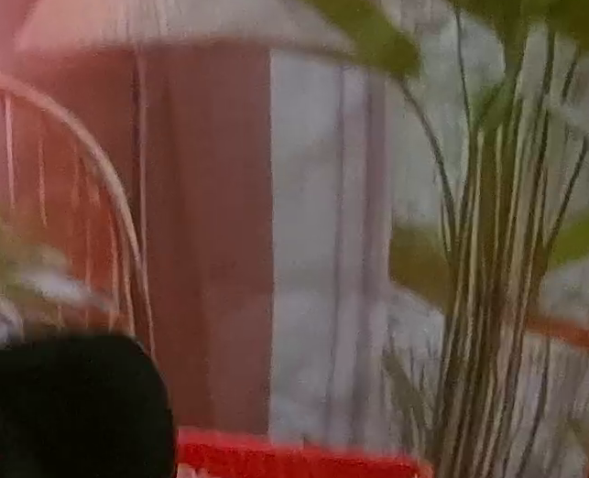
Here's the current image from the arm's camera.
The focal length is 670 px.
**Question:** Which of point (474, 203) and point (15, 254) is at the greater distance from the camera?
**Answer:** Point (15, 254)

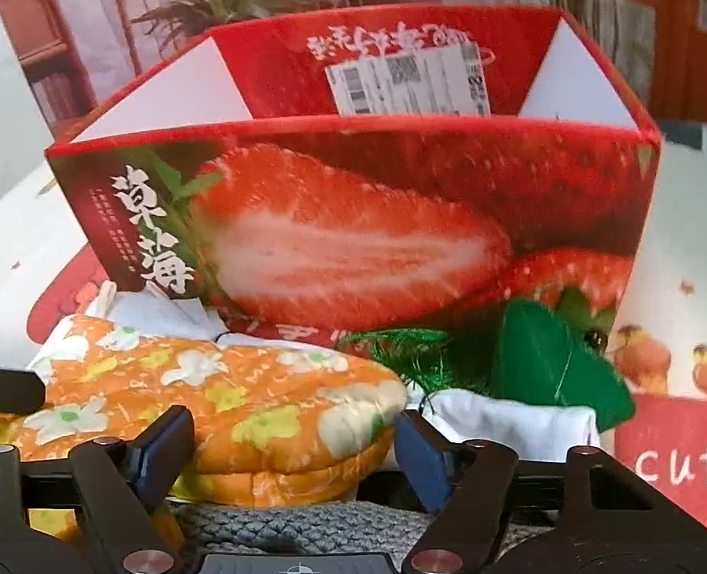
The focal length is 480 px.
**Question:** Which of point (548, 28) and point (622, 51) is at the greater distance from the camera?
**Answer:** Point (622, 51)

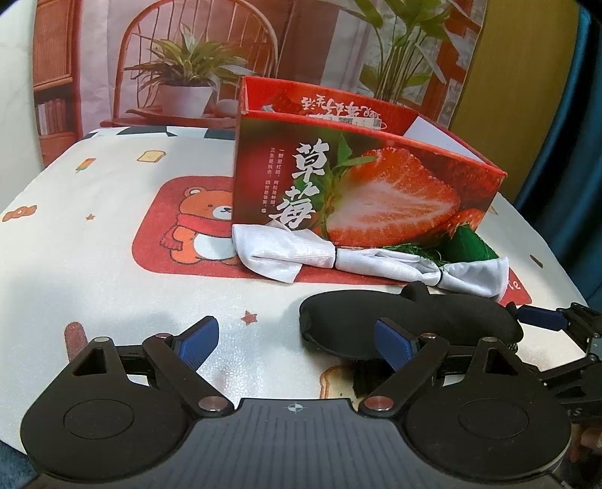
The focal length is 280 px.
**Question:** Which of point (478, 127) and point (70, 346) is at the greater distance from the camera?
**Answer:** Point (478, 127)

